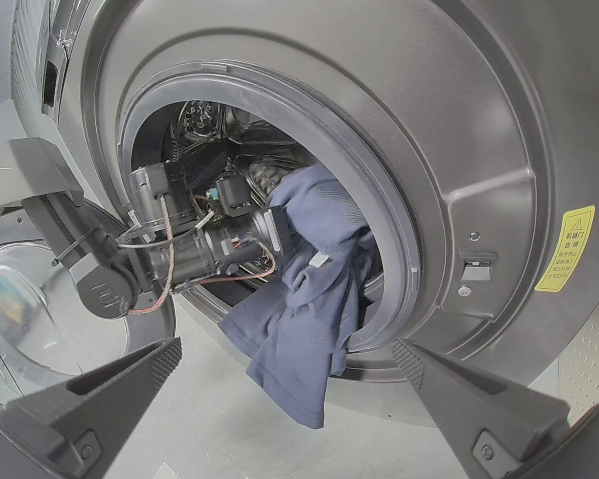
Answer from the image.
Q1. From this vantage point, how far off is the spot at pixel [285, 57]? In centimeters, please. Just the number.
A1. 8.5

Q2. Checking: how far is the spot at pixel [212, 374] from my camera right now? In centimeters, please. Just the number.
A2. 61.6

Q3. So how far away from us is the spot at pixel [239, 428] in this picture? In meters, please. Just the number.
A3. 0.463

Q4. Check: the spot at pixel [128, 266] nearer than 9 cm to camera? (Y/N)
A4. N

